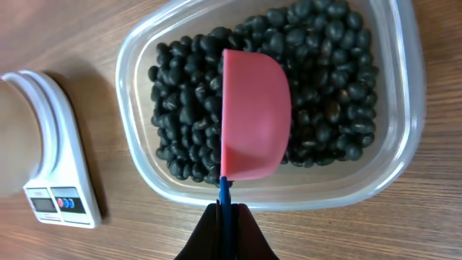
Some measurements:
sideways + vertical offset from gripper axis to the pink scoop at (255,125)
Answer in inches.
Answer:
Right 0.5in; up 1.1in.
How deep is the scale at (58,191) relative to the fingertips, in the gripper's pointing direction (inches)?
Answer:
7.0in.
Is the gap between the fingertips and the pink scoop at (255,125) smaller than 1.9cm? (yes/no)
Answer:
No.
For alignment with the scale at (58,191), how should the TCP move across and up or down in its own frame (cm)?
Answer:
Left 23.2cm; down 13.6cm.
